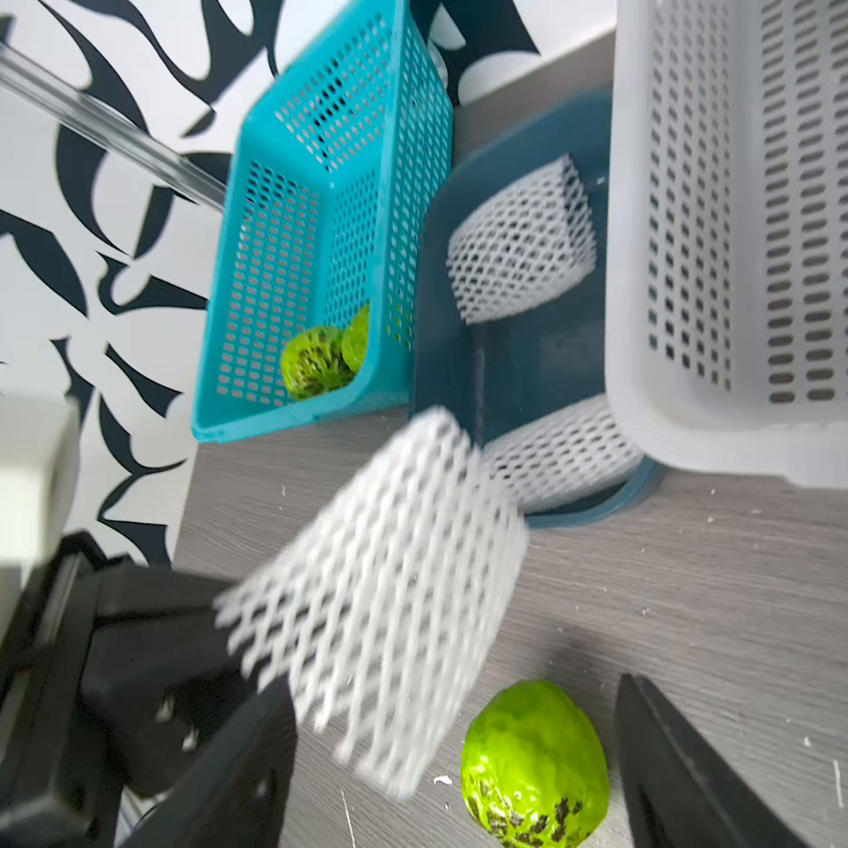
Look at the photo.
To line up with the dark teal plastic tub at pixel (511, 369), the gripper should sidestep right.
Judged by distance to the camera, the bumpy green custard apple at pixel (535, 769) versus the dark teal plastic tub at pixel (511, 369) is closer.
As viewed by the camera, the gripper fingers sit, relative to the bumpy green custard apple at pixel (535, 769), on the left.
